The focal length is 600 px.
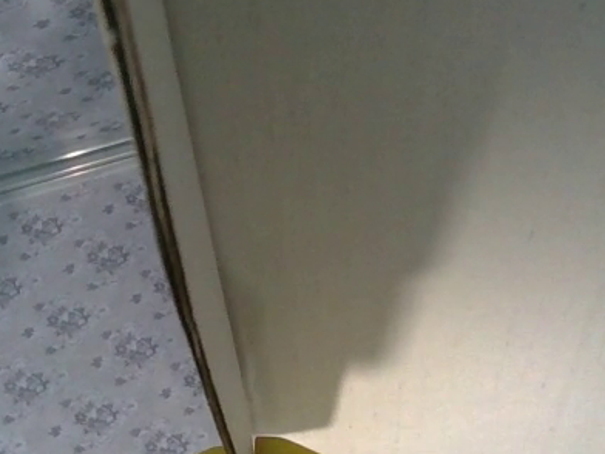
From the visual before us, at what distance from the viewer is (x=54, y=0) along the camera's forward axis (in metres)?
0.461

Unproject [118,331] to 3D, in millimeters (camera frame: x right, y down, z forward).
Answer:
(-217, 123, 688)

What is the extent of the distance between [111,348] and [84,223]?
15.6cm

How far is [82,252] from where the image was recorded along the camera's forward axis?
0.703 meters

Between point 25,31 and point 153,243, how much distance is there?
30.7 cm

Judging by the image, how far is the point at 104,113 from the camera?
2.175ft

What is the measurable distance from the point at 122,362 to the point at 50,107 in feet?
0.971

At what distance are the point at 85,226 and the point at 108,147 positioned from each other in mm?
101

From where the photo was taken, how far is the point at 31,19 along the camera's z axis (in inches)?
18.54

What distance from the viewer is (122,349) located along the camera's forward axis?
2.243ft

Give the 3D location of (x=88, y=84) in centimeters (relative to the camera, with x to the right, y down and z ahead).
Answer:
(-21.6, -14.4, 59.5)

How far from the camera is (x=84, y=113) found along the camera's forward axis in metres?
0.646

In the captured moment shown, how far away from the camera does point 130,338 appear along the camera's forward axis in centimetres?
68.9

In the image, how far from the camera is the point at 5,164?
681 millimetres

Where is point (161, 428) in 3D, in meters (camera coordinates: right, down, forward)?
(-0.161, 0.231, 0.670)

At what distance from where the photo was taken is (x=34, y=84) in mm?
556
